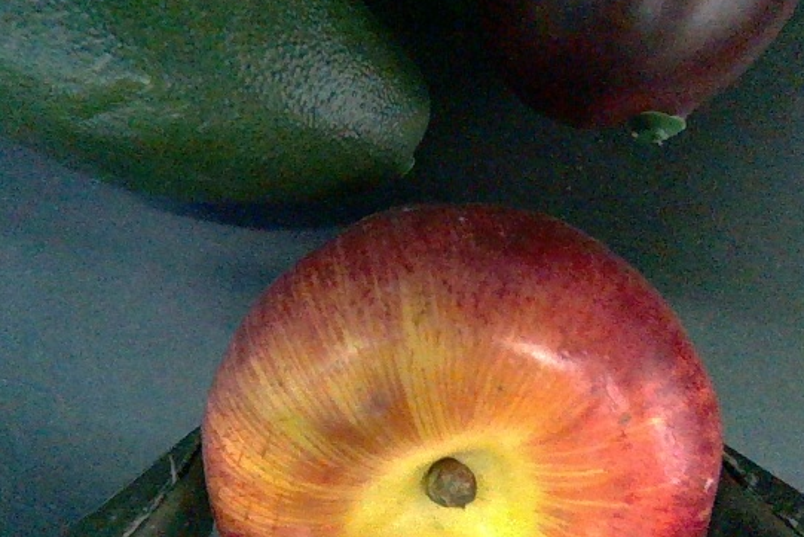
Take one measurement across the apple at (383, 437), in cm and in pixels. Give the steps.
Physical size ≈ 6.8 cm
Edge pixels: (202, 437), (720, 437)
Size in pixels = 720 - 202 = 518 px
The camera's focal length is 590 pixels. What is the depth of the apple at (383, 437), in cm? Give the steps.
Distance from the camera = focal length × physical size / size in pixels = 590 × 6.8 / 518 = 7.7 cm
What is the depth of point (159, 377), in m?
0.13
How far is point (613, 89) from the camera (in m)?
0.09
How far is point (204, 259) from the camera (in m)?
0.13
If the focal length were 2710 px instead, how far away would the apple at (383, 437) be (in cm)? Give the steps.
Distance from the camera = focal length × physical size / size in pixels = 2710 × 6.8 / 518 = 35.6 cm
